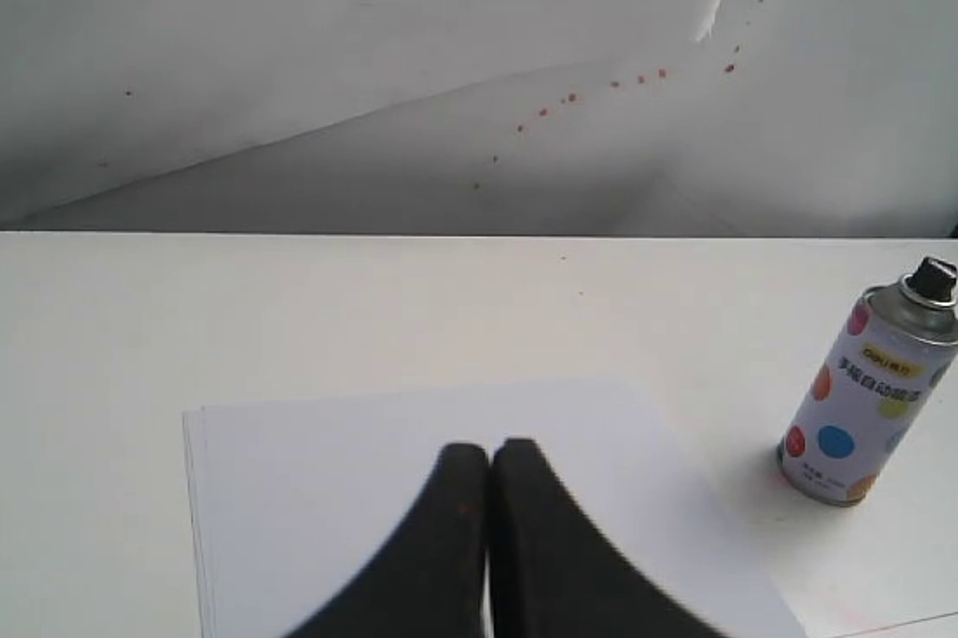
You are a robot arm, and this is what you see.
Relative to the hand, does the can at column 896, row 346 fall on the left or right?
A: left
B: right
B

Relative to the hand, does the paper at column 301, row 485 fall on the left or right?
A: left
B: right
A

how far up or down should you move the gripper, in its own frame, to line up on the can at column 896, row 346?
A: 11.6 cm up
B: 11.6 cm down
B

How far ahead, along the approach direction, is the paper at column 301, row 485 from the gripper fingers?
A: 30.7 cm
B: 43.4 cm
A

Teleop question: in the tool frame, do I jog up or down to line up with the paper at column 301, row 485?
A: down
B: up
A

